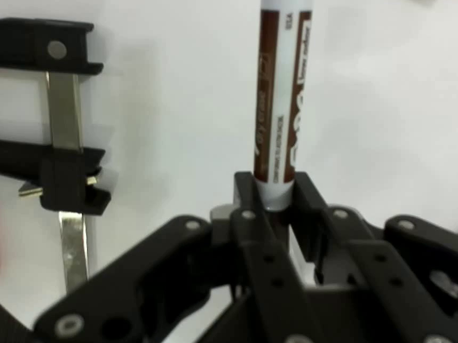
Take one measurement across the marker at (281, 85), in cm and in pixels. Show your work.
Physical size ≈ 1.5 cm
Edge pixels: (257, 84), (303, 87)
Apparent size = √((303 - 257)² + (87 - 84)²) = 46 px
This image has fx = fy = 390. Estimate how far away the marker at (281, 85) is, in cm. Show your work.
Depth = focal length × physical size / apparent size = 390 × 1.5 / 46 = 12.7 cm
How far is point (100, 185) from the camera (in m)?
0.266
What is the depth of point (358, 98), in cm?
24.0
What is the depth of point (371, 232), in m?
0.120
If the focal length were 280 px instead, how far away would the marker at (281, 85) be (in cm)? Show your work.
Depth = focal length × physical size / apparent size = 280 × 1.5 / 46 = 9.1 cm
